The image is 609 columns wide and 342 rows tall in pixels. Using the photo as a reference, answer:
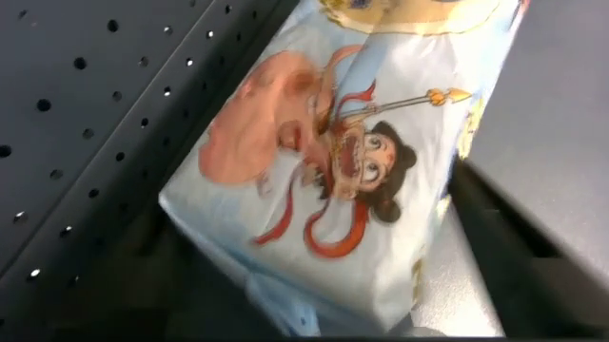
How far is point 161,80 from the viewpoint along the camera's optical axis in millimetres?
193

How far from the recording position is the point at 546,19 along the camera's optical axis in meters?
0.224

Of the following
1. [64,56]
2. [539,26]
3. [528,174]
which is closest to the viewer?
[64,56]

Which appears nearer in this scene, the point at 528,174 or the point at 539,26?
the point at 528,174

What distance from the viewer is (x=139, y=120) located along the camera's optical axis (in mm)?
189

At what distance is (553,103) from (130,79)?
0.256 meters

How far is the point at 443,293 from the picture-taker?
0.168m

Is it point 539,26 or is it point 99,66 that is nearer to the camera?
point 99,66

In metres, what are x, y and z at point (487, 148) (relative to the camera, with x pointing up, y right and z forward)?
(0.017, 0.114, 0.195)

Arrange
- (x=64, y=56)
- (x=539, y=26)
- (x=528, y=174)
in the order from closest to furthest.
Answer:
(x=64, y=56) → (x=528, y=174) → (x=539, y=26)

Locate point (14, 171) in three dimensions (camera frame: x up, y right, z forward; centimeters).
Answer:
(0.2, -13.4, 14.4)

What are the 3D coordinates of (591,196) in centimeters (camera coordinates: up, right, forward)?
(-1.1, 15.6, 17.0)

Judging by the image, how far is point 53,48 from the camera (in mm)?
141

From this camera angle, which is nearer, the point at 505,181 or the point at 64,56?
the point at 64,56

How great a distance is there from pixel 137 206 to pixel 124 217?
0.033 ft

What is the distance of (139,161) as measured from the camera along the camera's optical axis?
0.650 ft

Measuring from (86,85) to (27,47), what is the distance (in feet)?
0.089

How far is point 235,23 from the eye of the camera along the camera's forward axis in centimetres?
22.9

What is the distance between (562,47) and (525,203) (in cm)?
11.9

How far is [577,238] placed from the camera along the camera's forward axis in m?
0.164

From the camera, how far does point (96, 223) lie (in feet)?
0.615

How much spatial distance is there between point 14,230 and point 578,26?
359 millimetres

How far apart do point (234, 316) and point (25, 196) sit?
4.77 inches
